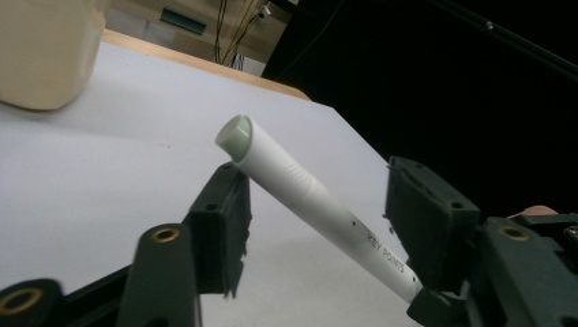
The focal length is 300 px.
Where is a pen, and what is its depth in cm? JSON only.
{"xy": [293, 181], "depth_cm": 8.6}
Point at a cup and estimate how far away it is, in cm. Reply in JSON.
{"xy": [48, 47], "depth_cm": 17.6}
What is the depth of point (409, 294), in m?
0.12
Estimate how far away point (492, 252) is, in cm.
6.1
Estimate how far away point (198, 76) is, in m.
0.40
